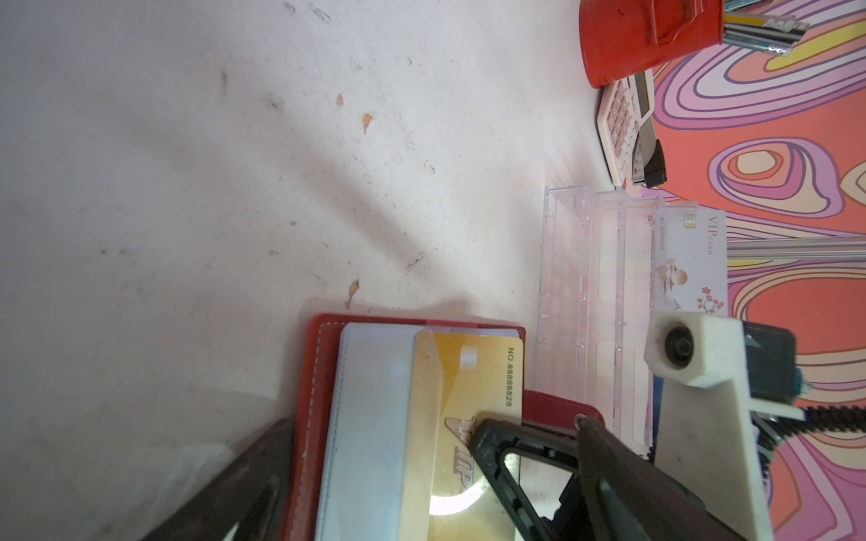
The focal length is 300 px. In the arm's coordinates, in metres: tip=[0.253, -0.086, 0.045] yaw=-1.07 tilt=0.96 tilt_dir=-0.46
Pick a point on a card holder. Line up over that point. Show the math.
Card holder: at (311, 398)
Where the gripper would land: (378, 414)
Gap right in the image ≈ -0.022 m
Gap up in the image ≈ 0.011 m
Image right, in the arm's axes = (cos(yaw), sin(yaw)) = (cos(-1.07), sin(-1.07)) = (0.480, -0.877)
Image up, in the arm's axes = (-sin(yaw), cos(yaw)) = (0.877, 0.480)
Move = gap right · image right + gap up · image up = -0.022 · (0.480, -0.877) + 0.011 · (0.877, 0.480) = (-0.001, 0.025) m
New position = tip + move = (0.253, -0.086) + (-0.001, 0.025) = (0.252, -0.061) m
Length of the move = √((-0.001)² + 0.025²) = 0.025 m
Lined up before the move (within 0.02 m)? 0.025 ≥ 0.02, so no
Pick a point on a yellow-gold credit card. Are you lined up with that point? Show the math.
Yellow-gold credit card: at (463, 374)
Where the gripper would land: (378, 414)
Gap right in the image ≈ 0.046 m
Gap up in the image ≈ 0.003 m
Image right, in the arm's axes = (cos(yaw), sin(yaw)) = (cos(-1.07), sin(-1.07)) = (0.480, -0.877)
Image up, in the arm's axes = (-sin(yaw), cos(yaw)) = (0.877, 0.480)
Move = gap right · image right + gap up · image up = 0.046 · (0.480, -0.877) + 0.003 · (0.877, 0.480) = (0.025, -0.039) m
New position = tip + move = (0.253, -0.086) + (0.025, -0.039) = (0.278, -0.125) m
Length of the move = √(0.025² + (-0.039)²) = 0.046 m
Lined up (within 0.02 m)? 0.046 ≥ 0.02, so no
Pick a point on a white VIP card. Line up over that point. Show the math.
White VIP card: at (689, 262)
Where the gripper would land: (378, 414)
Gap right in the image ≈ 0.272 m
Gap up in the image ≈ 0.057 m
Image right, in the arm's axes = (cos(yaw), sin(yaw)) = (cos(-1.07), sin(-1.07)) = (0.480, -0.877)
Image up, in the arm's axes = (-sin(yaw), cos(yaw)) = (0.877, 0.480)
Move = gap right · image right + gap up · image up = 0.272 · (0.480, -0.877) + 0.057 · (0.877, 0.480) = (0.181, -0.211) m
New position = tip + move = (0.253, -0.086) + (0.181, -0.211) = (0.434, -0.297) m
Length of the move = √(0.181² + (-0.211)²) = 0.278 m
Lined up before the move (within 0.02 m)? 0.278 ≥ 0.02, so no
